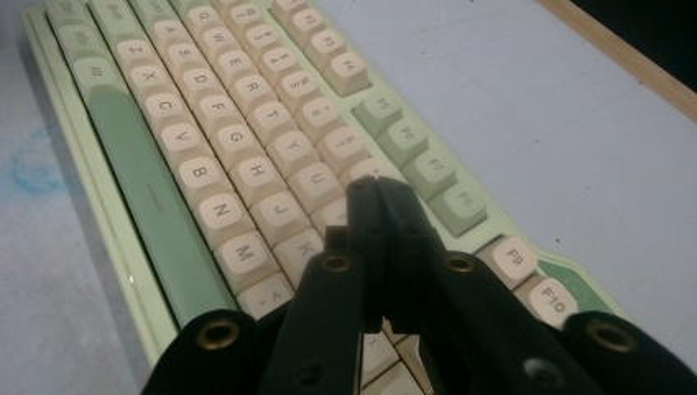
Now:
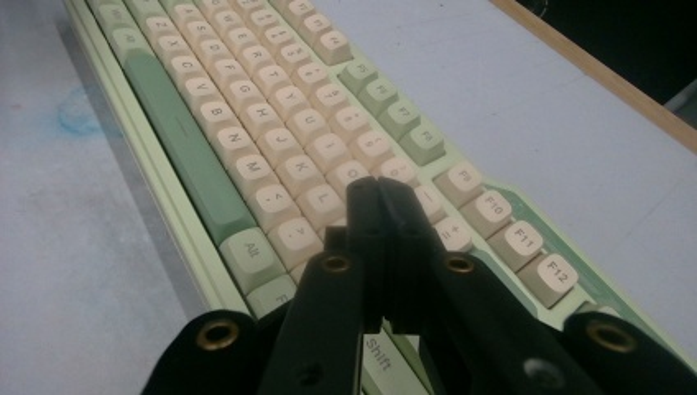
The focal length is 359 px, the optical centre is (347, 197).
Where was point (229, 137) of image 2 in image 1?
[214, 210]
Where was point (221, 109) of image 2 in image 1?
[205, 168]
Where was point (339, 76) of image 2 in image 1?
[354, 111]
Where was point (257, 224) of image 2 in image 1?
hidden
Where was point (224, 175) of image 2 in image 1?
[207, 265]
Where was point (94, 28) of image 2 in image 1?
[55, 55]
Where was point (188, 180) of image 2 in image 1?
[160, 274]
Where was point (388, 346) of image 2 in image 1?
out of view
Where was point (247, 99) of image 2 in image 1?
[239, 152]
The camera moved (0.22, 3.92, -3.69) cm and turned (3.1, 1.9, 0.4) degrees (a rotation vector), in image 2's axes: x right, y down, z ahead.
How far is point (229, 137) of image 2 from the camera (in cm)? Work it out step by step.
Match in image 1: (214, 210)
Lens distortion: small
Without the rotation = (214, 210) rotated by (-3.1, -1.9, -0.4) degrees = (200, 231)
Disparity in y = 231 - 137 = 94 px
Pixels from centre = 231 - 197 = 34 px
Depth = (focal length × move down - pixels from centre × move ahead) / disparity = (359 × 3.92 - 34 × (-3.69)) / 94 = (1407.28 - (-125.46)) / 94 = 1532.74 / 94 = 16.3 cm
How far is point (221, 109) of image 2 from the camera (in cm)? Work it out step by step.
Match in image 1: (205, 168)
Lens distortion: small
Without the rotation = (205, 168) rotated by (-3.1, -1.9, -0.4) degrees = (191, 188)
Disparity in y = 188 - 109 = 79 px
Pixels from centre = 188 - 197 = -9 px
Depth = (focal length × move down - pixels from centre × move ahead) / disparity = (359 × 3.92 - (-9) × (-3.69)) / 79 = (1407.28 - 33.21) / 79 = 1374.07 / 79 = 17.4 cm
